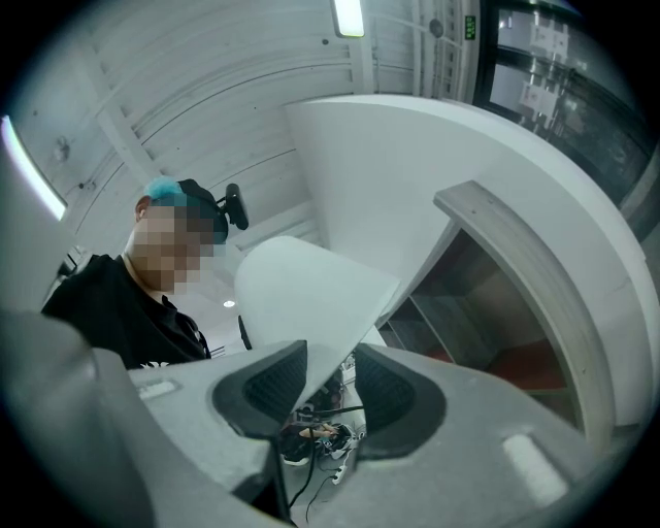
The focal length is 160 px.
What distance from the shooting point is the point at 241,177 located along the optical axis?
1280mm

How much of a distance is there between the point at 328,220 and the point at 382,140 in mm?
1052

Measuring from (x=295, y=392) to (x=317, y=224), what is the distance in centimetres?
211.3

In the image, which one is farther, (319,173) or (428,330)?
(319,173)

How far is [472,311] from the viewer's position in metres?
0.313

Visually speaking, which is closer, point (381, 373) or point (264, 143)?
point (381, 373)

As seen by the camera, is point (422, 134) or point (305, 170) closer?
point (422, 134)

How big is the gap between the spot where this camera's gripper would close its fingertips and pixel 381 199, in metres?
0.550

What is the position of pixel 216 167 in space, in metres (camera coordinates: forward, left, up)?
(1.093, 1.044, 0.877)

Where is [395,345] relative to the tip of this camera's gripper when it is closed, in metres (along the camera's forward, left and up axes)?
(0.705, -0.379, -0.423)

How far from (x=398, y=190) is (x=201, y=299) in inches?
131.18

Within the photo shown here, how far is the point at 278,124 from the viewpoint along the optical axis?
3.487ft

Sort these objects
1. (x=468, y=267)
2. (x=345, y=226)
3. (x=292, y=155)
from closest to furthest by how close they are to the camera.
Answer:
(x=468, y=267) < (x=345, y=226) < (x=292, y=155)

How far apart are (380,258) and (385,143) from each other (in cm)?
52.2

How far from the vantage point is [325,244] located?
217.8cm

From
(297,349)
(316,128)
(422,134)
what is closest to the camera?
(297,349)

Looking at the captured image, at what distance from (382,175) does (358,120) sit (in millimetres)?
205

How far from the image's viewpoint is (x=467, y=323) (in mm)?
304

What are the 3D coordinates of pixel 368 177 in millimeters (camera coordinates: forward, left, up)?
(536, -140, 325)

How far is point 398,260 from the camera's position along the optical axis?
0.621 meters

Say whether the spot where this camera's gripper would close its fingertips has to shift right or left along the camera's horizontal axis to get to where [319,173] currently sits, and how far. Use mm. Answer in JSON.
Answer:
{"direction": "left", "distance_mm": 81}

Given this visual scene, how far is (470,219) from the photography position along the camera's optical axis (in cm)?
15.6

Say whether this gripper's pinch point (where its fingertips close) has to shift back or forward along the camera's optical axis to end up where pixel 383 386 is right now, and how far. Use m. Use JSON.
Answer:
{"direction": "back", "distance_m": 0.033}

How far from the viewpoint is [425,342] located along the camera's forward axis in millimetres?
549

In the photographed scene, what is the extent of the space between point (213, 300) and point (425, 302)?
333.3cm

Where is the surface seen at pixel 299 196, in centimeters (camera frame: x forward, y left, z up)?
(169.3, 36.4, 77.9)

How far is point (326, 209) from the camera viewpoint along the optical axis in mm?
1307
